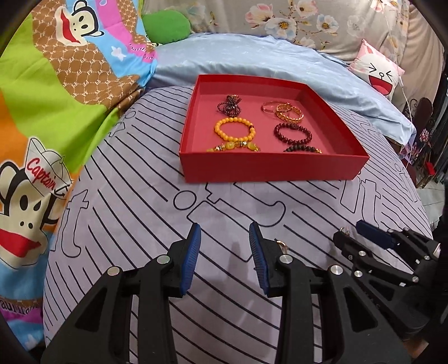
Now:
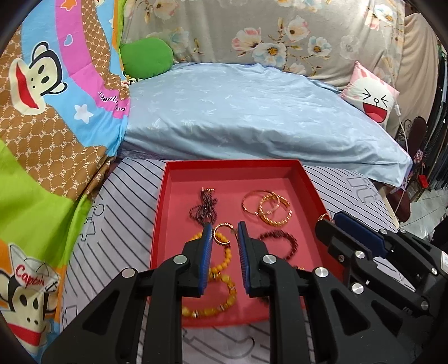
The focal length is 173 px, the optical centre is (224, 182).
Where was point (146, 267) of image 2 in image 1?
[175, 141]
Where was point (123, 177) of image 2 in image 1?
[155, 95]
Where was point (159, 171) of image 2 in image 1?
[188, 90]
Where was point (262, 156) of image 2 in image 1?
hidden
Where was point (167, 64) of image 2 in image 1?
[185, 33]
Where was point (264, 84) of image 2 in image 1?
[276, 50]
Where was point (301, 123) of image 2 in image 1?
[309, 73]
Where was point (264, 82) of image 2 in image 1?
[276, 49]
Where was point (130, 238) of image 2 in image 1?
[161, 125]
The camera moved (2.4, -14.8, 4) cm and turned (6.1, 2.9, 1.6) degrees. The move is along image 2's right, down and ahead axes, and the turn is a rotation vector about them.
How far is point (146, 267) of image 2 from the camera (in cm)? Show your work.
In image 1: (175, 141)
Lens distortion: too large to triangulate
Depth by eye ~ 20.0 cm
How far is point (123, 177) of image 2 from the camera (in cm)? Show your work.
In image 1: (155, 95)
Lens distortion: too large to triangulate
Depth by eye ~ 30.8 cm
